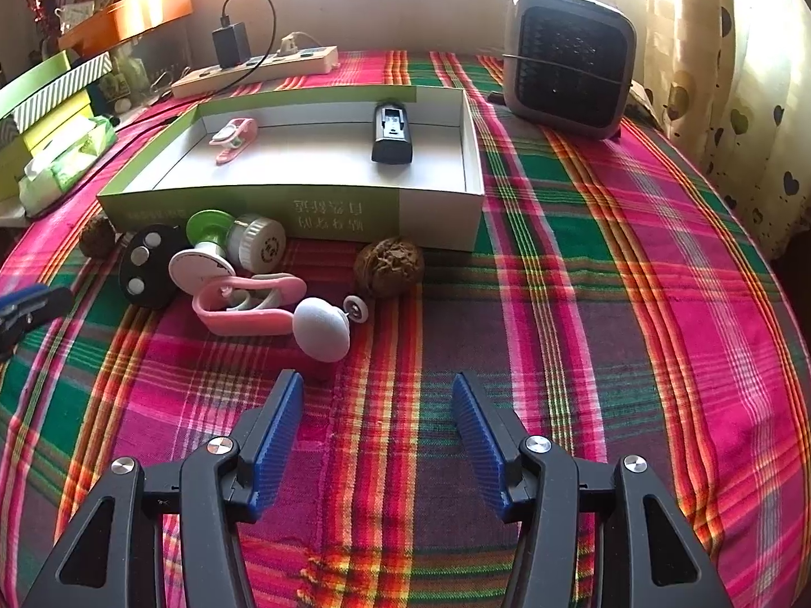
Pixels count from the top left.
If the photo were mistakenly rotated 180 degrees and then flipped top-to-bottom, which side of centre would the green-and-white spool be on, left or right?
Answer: Right.
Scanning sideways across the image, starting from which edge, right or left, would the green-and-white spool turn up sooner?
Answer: Left.
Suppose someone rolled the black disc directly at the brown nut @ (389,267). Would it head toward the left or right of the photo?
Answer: Right.
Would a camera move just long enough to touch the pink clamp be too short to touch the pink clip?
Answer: Yes.
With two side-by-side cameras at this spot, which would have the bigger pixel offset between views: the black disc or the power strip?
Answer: The black disc.
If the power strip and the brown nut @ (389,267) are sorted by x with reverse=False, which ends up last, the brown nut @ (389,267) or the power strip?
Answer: The brown nut.
